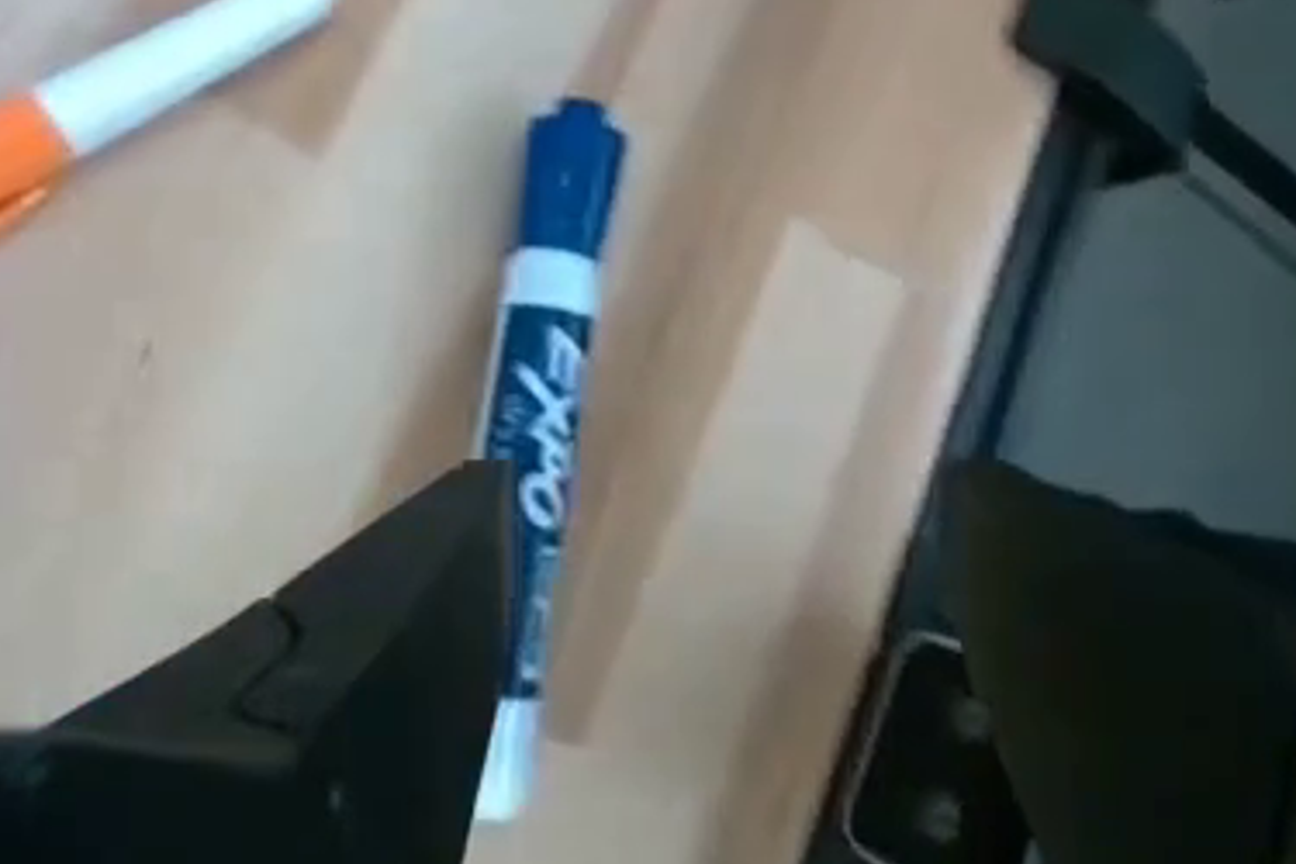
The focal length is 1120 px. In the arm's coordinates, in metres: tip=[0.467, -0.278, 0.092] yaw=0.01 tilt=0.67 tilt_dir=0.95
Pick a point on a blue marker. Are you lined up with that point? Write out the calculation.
Blue marker: pixel (544, 392)
Spot straight below the gripper: (462, 513)
Gap right in the image ≈ 0.009 m
Gap up in the image ≈ 0.021 m
Image right, in the arm's axes = (cos(yaw), sin(yaw)) = (cos(0.01), sin(0.01)) = (1.000, 0.010)
Image up, in the arm's axes = (-sin(yaw), cos(yaw)) = (-0.010, 1.000)
Move = gap right × image right + gap up × image up = 0.009 × (1.000, 0.010) + 0.021 × (-0.010, 1.000) = (0.009, 0.021) m
Goal = tip + move = (0.467, -0.278) + (0.009, 0.021) = (0.476, -0.257) m
Length of the move = √(0.009² + 0.021²) = 0.023 m
Lined up (within 0.02 m)? 0.023 ≥ 0.02, so no
